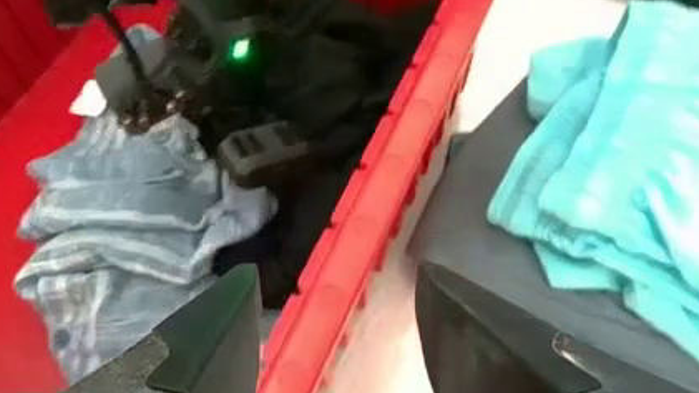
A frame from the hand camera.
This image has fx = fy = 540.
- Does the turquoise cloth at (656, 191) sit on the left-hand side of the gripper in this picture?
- no
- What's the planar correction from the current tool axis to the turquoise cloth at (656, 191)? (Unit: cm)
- right by 20.8 cm; down by 4.8 cm
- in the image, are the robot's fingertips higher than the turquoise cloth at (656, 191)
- no
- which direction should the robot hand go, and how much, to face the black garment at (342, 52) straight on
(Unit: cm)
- right by 2.8 cm; up by 2.3 cm
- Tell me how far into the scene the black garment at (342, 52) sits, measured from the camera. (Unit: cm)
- 37.7 cm
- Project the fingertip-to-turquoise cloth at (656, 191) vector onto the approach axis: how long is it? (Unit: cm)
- 20.3 cm
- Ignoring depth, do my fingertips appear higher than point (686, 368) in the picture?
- yes
